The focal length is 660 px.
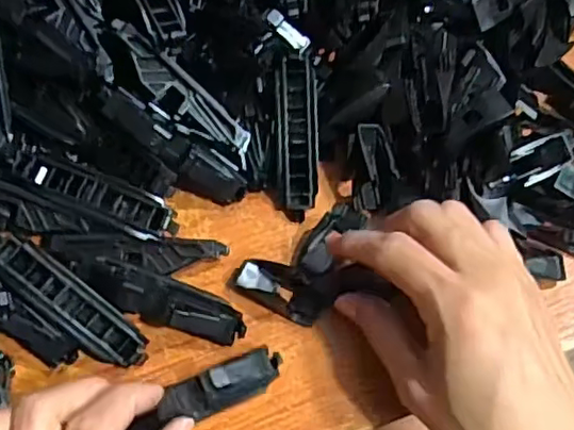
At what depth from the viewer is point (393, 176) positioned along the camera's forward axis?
322 millimetres

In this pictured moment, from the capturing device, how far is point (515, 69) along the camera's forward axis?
1.152 ft

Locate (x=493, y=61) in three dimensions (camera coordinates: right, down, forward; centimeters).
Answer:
(10.8, -8.1, 34.6)

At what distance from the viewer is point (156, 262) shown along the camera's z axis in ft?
0.987

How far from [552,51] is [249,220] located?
186 millimetres

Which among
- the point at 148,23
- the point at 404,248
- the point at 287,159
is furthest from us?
the point at 287,159

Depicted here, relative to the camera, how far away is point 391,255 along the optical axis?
0.259 m

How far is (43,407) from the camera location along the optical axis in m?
0.234

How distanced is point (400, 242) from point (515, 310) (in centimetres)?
5.0

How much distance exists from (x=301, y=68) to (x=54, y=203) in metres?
0.132

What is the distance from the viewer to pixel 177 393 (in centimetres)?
28.0

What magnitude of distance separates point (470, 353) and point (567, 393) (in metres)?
0.045

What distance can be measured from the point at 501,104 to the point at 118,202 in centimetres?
18.5

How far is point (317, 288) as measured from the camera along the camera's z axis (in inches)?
12.14

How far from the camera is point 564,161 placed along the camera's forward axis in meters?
0.323

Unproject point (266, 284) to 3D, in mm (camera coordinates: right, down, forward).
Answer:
(-9, 32, 307)

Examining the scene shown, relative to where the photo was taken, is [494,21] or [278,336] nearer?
[278,336]

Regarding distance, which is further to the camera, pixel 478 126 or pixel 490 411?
pixel 478 126

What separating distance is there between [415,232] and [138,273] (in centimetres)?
12.2

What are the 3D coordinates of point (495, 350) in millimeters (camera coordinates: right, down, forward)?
(73, 48, 232)

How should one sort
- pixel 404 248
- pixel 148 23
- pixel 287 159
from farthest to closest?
pixel 287 159 > pixel 148 23 > pixel 404 248

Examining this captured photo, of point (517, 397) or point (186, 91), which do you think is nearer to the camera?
point (517, 397)

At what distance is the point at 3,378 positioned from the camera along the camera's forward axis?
11.09 inches
